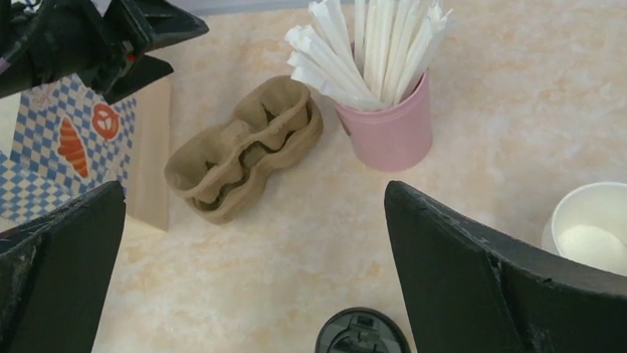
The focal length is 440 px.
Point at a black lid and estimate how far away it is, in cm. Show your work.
Position in the image: (361, 337)
Endpoints: (318, 337), (404, 337)
Size in the image = 404 - 318 = 86 px
Physical size ≈ 8.0 cm
Depth = focal length · physical size / size in the image = 440 · 8.0 / 86 = 40.9 cm
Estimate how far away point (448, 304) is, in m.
0.098
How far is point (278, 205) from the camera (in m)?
0.606
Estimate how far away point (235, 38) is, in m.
0.791
